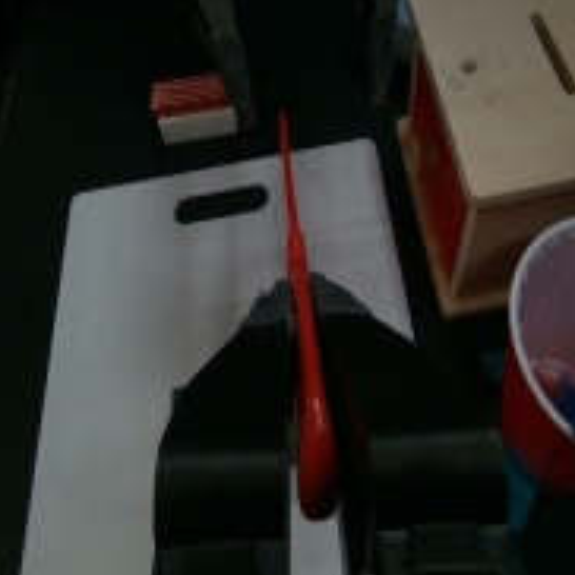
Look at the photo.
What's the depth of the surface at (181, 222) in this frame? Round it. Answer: About 42 centimetres from the camera.
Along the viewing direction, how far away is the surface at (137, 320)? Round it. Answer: 38 centimetres from the camera.
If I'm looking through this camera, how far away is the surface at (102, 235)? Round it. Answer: 42 centimetres from the camera.
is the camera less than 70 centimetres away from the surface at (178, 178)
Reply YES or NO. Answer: YES
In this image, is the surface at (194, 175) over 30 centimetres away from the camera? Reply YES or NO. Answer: YES
